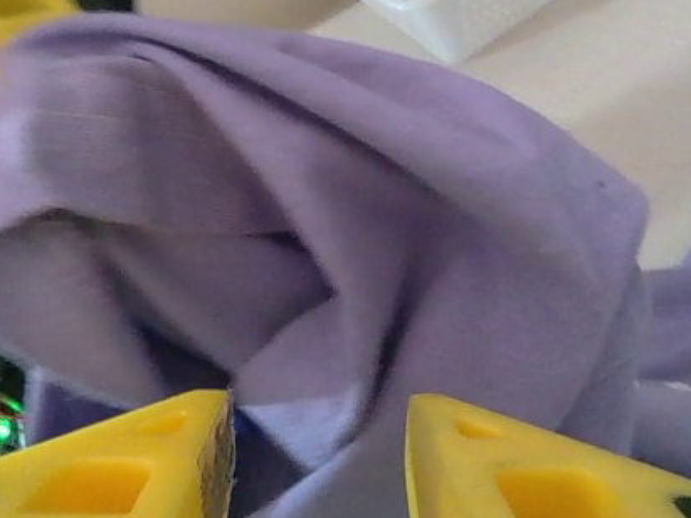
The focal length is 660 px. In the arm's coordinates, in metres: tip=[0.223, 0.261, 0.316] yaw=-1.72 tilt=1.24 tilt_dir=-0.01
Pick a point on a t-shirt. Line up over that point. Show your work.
T-shirt: pixel (332, 206)
Going straight down, the gripper lands at: (347, 450)
Gap right in the image ≈ 0.008 m (as if seen from straight overhead; perspective puts the point's pixel left of the landing spot)
Gap up in the image ≈ 0.026 m
Image right, in the arm's axes = (cos(yaw), sin(yaw)) = (cos(-1.72), sin(-1.72)) = (-0.149, -0.989)
Image up, in the arm's axes = (-sin(yaw), cos(yaw)) = (0.989, -0.149)
Move = gap right · image right + gap up · image up = 0.008 · (-0.149, -0.989) + 0.026 · (0.989, -0.149) = (0.025, -0.012) m
New position = tip + move = (0.223, 0.261) + (0.025, -0.012) = (0.248, 0.249) m
Length of the move = √(0.025² + (-0.012)²) = 0.028 m
Lined up before moving (within 0.02 m)? 0.028 ≥ 0.02, so no
